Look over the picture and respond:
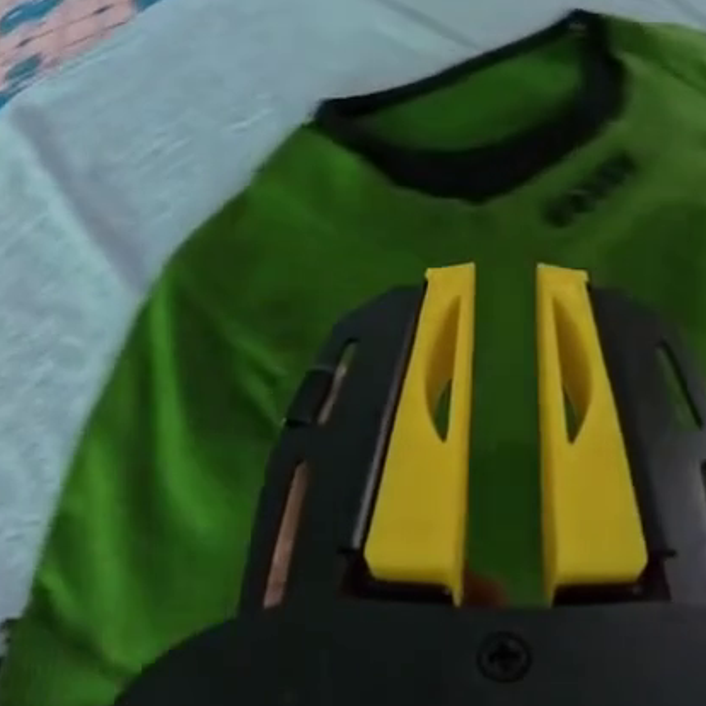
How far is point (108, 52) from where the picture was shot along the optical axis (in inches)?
11.84

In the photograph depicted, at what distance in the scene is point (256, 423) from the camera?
20.5 centimetres

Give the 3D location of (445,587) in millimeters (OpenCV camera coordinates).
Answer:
(11, 34, 65)

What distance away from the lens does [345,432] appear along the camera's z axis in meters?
0.09

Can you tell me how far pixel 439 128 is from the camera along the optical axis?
254 mm

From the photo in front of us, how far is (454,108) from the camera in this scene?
0.26 meters

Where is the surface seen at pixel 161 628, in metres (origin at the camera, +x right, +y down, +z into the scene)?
(-0.086, 0.114, 0.184)

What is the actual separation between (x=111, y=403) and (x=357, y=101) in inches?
8.01

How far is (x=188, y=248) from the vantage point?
0.743 ft

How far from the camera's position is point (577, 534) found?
63 mm

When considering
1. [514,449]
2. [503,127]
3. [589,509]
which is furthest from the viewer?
[503,127]

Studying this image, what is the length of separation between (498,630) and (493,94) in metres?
0.29

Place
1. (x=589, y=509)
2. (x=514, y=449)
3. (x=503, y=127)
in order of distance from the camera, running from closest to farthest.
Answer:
(x=589, y=509), (x=514, y=449), (x=503, y=127)

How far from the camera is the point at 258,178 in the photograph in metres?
0.24

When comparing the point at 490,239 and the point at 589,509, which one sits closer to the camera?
the point at 589,509

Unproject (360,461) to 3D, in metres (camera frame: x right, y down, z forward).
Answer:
(0.001, 0.018, 0.080)

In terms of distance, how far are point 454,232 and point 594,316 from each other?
0.481 ft

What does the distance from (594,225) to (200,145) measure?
0.750ft

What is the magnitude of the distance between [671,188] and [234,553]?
29.3cm

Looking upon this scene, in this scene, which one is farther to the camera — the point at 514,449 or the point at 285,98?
the point at 285,98

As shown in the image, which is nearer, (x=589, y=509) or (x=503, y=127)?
(x=589, y=509)

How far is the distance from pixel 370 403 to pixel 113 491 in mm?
166

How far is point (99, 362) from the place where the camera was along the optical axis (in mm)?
226
